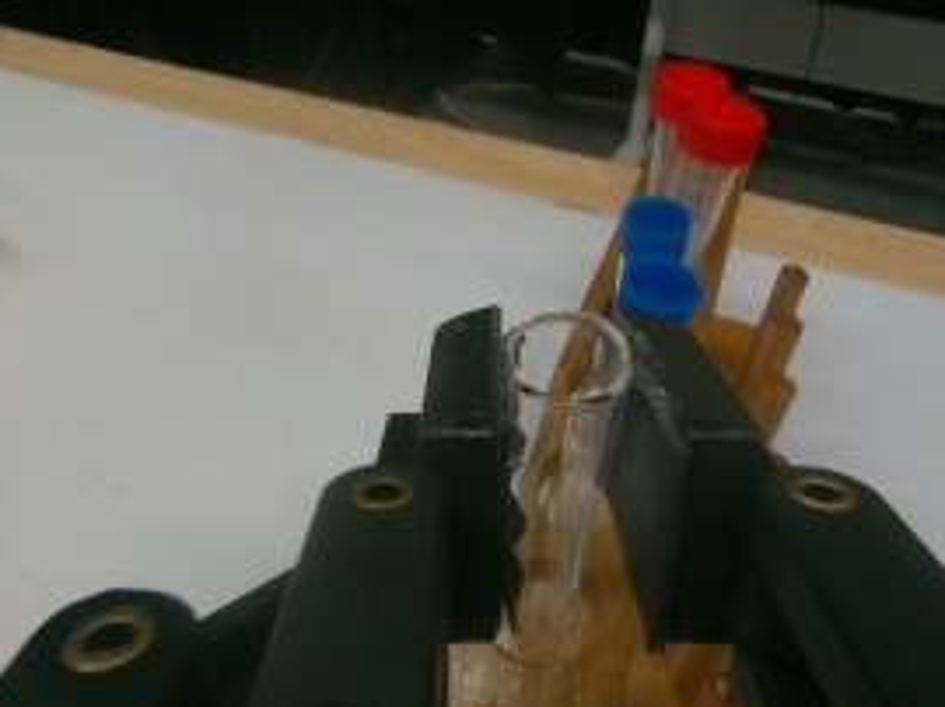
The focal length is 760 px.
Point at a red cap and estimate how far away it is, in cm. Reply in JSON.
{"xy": [722, 131], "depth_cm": 19.1}
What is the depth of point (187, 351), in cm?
31.2
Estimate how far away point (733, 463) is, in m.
0.074
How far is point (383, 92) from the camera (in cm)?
172.5
